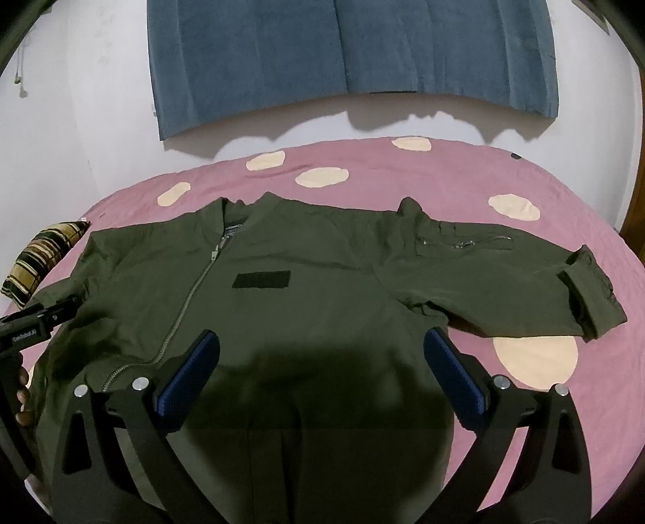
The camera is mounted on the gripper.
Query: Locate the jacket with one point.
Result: x=306, y=290
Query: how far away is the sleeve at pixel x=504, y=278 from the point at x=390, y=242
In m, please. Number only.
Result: 0.145
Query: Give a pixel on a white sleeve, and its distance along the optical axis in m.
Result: not in frame
